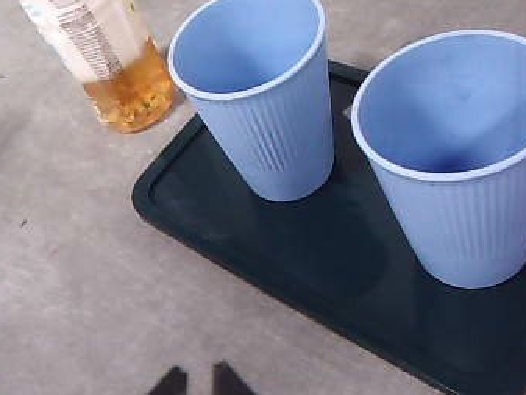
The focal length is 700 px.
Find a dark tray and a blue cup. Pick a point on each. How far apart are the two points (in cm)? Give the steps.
Dark tray: at (331, 253), depth ≈ 39.5 cm
Blue cup: at (248, 56), depth ≈ 40.6 cm
Difference in the image plane ≈ 12.2 cm
Depth difference = 40.6 - 39.5 = 1.1 cm
Straight-line distance = sqrt(difference in the image plane^2 + depth difference^2) = sqrt(12.2^2 + 1.1^2) = 12.2 cm
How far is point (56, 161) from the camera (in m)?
0.52
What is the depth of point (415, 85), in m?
0.33
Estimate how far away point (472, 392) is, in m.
0.33
